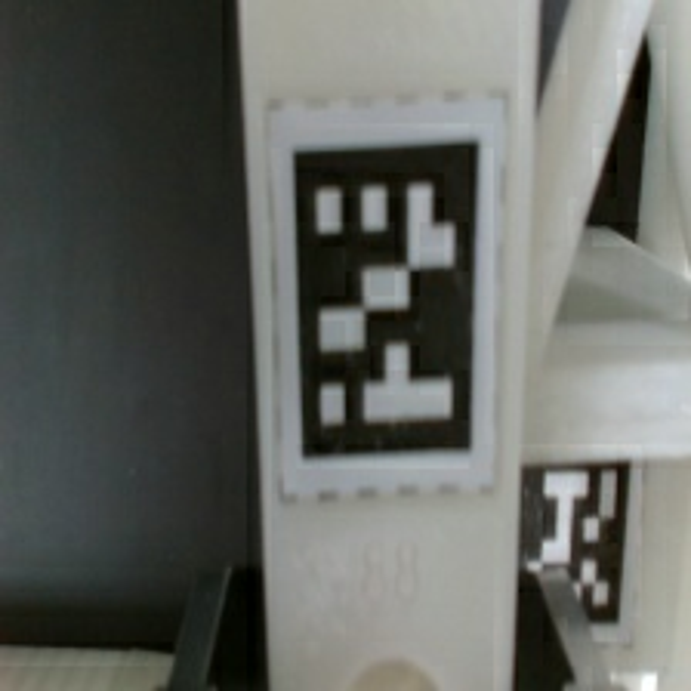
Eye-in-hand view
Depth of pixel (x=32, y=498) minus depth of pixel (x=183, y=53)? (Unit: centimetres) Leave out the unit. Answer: 3.3
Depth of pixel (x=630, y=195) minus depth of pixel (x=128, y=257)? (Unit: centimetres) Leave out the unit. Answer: -4.0
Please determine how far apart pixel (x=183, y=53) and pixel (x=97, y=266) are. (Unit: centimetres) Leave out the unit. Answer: 5.9
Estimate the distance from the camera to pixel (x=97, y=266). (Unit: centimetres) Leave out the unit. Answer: 19.3
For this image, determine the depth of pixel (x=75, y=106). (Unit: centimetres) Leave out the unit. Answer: 18.3
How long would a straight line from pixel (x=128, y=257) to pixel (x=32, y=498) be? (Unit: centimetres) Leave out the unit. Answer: 7.8
